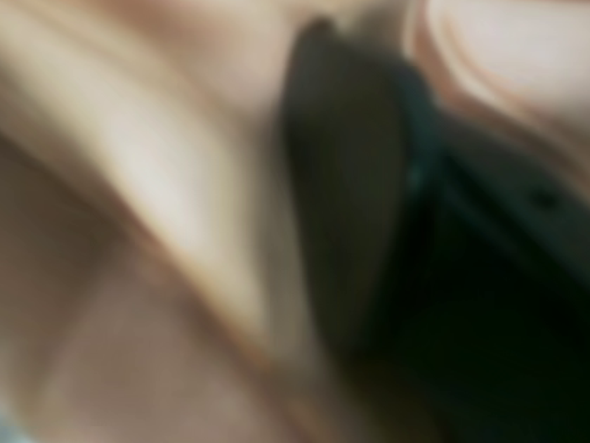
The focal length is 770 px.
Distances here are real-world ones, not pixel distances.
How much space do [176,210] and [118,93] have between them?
0.02 metres

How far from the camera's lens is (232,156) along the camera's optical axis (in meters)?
0.12

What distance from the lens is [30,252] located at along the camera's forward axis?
0.411 feet

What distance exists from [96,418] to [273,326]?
0.111ft

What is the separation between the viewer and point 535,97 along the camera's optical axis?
11.0 cm

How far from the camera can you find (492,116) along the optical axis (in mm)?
110

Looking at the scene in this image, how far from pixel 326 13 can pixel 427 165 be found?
0.127ft

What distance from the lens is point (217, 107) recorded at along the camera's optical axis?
0.384ft

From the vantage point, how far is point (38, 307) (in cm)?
12.6

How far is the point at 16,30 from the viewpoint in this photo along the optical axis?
4.48 inches

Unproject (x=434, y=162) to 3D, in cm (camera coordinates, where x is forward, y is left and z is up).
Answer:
(8.3, -1.3, 0.6)

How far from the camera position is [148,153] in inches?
4.53

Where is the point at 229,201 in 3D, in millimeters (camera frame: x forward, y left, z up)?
(117, 10, 3)

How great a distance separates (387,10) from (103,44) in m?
0.04

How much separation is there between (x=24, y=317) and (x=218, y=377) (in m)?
0.03

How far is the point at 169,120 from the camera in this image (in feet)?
0.38

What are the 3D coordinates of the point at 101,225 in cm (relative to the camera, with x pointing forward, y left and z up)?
(12.4, 3.1, -0.1)
